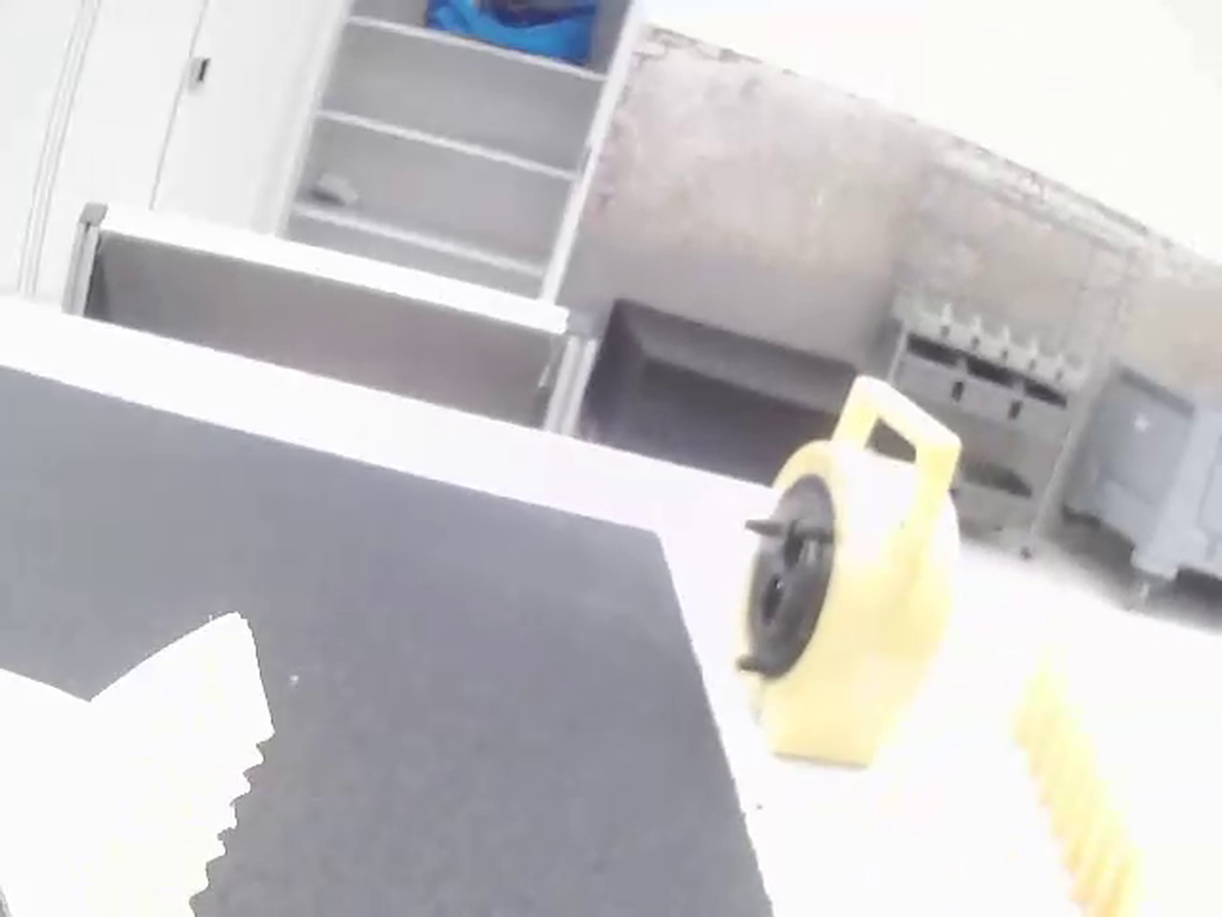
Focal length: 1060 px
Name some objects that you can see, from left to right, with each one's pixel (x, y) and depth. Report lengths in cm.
gray metal shelf: [338, 230], 354.1 cm
gray metal shelf: [407, 184], 360.6 cm
white cabinet: [453, 155], 358.5 cm
dark gray mat: [482, 705], 58.0 cm
gray metal shelf: [520, 106], 350.1 cm
yellow cable reel: [848, 602], 61.4 cm
gray tool cart: [1011, 363], 393.5 cm
gray tool cart: [1148, 465], 382.3 cm

